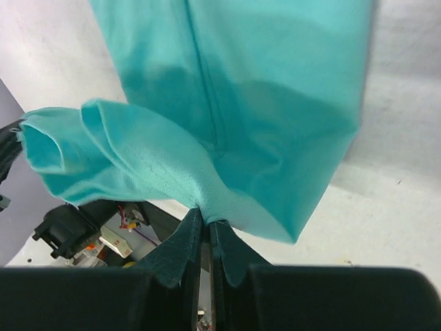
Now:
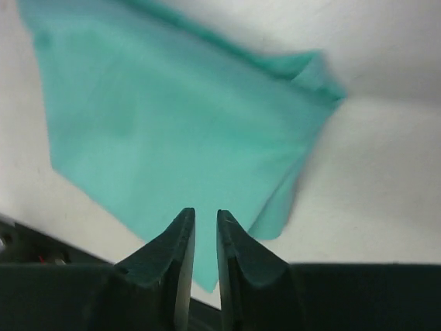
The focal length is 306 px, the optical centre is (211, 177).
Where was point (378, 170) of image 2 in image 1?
out of view
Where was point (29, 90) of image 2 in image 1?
[88, 50]
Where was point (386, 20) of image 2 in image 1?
out of view
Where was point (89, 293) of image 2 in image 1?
on the gripper
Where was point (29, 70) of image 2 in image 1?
[85, 30]
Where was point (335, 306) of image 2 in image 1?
on the gripper
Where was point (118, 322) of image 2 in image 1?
on the gripper
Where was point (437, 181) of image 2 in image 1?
out of view
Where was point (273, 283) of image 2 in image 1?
on the gripper
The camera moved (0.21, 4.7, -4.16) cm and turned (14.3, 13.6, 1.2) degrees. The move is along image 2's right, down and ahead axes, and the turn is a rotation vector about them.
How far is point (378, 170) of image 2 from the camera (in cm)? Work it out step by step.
Match in image 1: out of view, so can't triangulate
Depth ≈ 21.1 cm
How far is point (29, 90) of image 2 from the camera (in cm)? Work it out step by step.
Match in image 1: (88, 50)
Lens distortion: small
With the camera's turn undone = (88, 50) rotated by (-14.3, -13.6, -1.2) degrees = (4, 126)
Disparity in y = 126 − 90 = 36 px
Pixels from centre = 126 − 177 = -51 px
Depth = (focal length × move down − pixels from centre × move ahead) / disparity = (306 × 4.7 − (-51) × (-4.16)) / 36 = (1438.2 − 212.16) / 36 = 1226.04 / 36 = 34.1 cm
